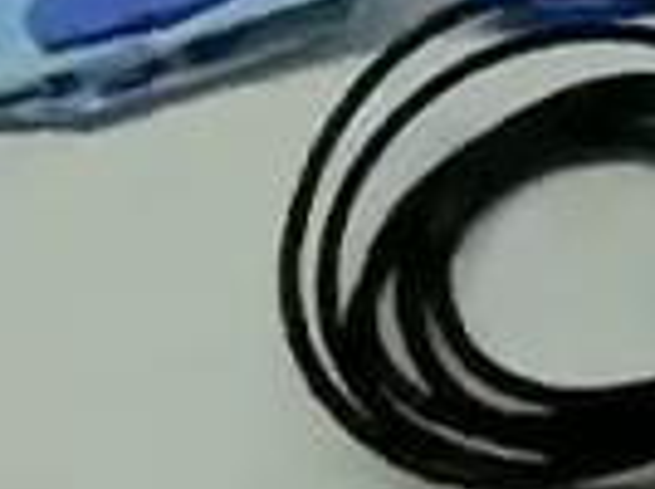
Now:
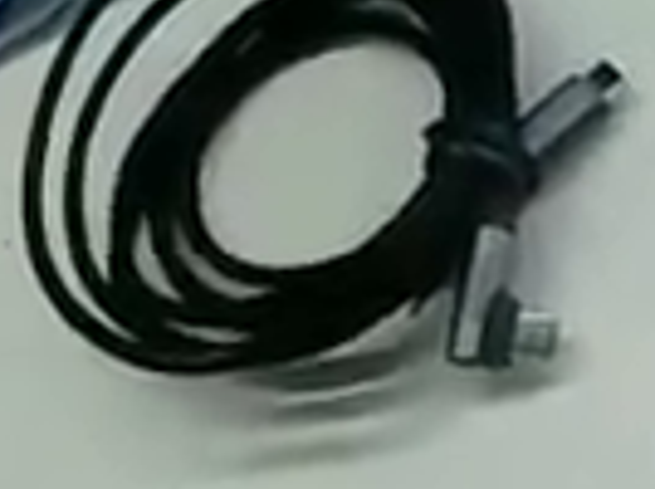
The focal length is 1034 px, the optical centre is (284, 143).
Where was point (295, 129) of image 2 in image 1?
[562, 237]
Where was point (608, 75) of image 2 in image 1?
out of view
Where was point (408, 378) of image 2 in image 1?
out of view
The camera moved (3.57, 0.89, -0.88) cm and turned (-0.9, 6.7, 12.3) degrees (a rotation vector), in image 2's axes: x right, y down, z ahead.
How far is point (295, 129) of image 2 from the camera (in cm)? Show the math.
Same point in image 1: (562, 237)
Lens distortion: too large to triangulate
Depth by eye: about 23.3 cm
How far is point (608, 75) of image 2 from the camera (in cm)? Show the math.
Same point in image 1: out of view, so can't triangulate
Depth by eye: about 18.7 cm
